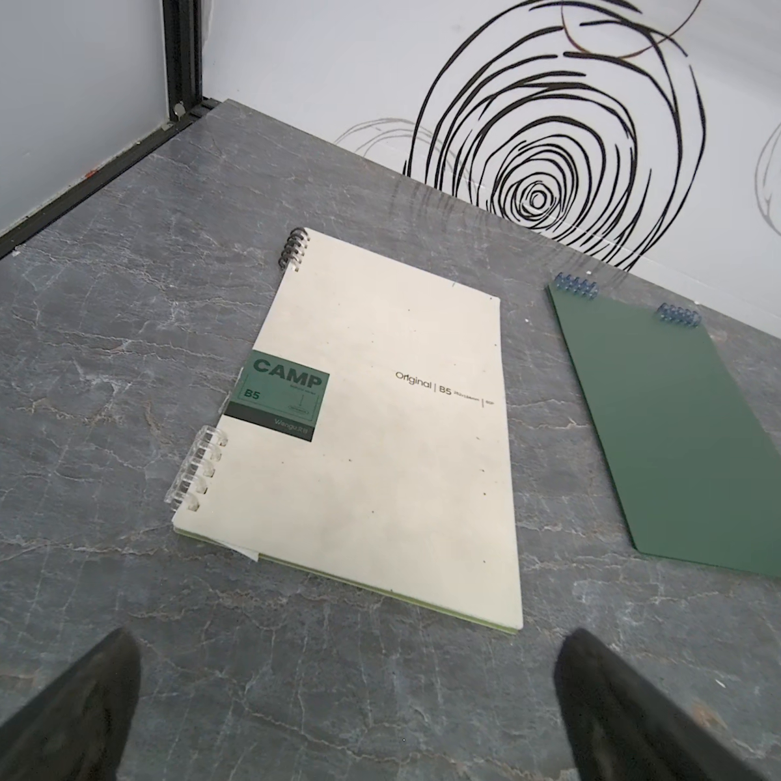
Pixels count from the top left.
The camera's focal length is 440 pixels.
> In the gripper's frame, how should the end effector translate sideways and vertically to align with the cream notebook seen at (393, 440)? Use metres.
You'd move 0.026 m to the right and 0.062 m down.
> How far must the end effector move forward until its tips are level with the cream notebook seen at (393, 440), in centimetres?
Around 17.3 cm forward.
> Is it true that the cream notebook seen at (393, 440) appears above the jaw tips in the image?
Yes.
